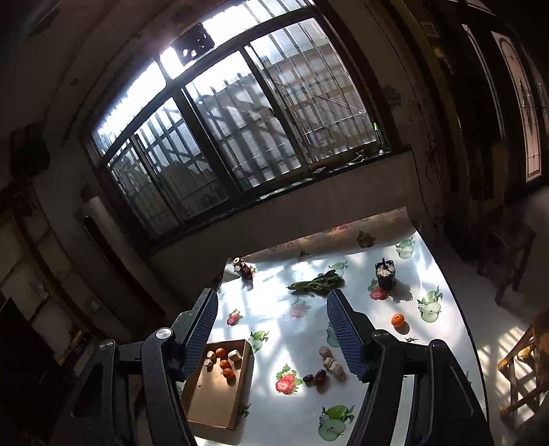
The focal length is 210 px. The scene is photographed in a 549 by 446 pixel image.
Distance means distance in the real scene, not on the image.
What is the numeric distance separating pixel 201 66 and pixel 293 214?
1384 millimetres

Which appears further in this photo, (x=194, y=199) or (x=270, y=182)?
(x=194, y=199)

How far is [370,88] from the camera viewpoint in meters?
0.981

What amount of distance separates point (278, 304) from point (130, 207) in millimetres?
2165

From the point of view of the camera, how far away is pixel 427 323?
0.382 meters

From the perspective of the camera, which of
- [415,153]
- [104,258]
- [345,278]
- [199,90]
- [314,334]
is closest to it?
[314,334]

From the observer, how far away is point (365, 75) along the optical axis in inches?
37.01

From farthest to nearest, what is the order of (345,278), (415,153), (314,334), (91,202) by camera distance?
(91,202), (415,153), (345,278), (314,334)

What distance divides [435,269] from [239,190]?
1.493 meters

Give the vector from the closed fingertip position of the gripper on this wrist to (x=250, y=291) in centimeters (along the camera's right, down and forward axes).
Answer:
(-8.6, 19.1, 73.3)

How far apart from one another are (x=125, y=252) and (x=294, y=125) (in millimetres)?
1963

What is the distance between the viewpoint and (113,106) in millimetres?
1389

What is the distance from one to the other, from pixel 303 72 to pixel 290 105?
0.267 m

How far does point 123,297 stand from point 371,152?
261.7cm

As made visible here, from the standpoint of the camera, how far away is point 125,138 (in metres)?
1.519

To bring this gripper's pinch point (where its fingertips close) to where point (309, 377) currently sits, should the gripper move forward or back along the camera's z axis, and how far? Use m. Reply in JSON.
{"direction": "forward", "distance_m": 0.294}

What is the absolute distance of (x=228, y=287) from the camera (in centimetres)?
96.5

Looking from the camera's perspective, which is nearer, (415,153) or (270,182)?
(415,153)

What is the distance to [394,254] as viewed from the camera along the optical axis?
636 millimetres

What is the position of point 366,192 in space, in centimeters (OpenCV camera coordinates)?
(66.6, -30.8, 133.7)

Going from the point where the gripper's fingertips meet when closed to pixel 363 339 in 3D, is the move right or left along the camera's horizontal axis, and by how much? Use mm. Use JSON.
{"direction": "right", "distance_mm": 37}

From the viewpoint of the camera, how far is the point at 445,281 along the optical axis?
15.71 inches

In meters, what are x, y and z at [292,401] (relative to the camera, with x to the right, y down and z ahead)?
(0.051, 0.399, 0.395)

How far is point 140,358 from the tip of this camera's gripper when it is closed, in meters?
0.088

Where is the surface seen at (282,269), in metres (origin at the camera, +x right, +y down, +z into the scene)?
(0.048, 0.140, 0.885)

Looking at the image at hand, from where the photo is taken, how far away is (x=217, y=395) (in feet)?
1.567
